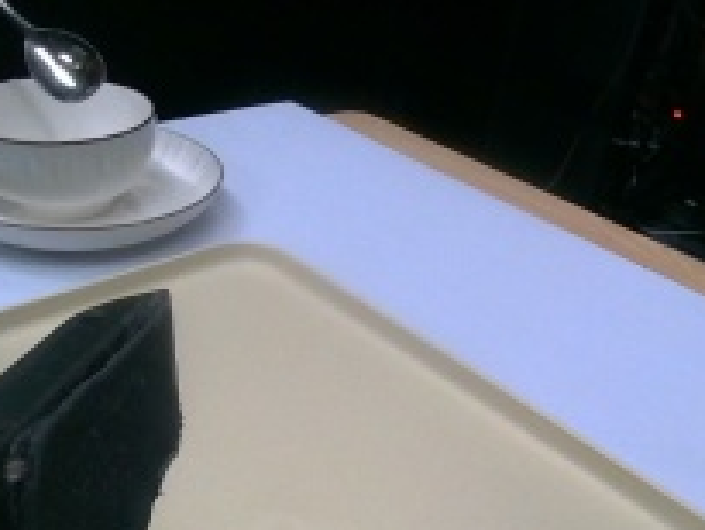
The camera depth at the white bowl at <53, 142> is 42.5cm.
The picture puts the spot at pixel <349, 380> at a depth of 37.2cm.
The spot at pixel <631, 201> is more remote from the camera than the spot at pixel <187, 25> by 115.4cm.
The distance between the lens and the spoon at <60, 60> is 48.4cm.
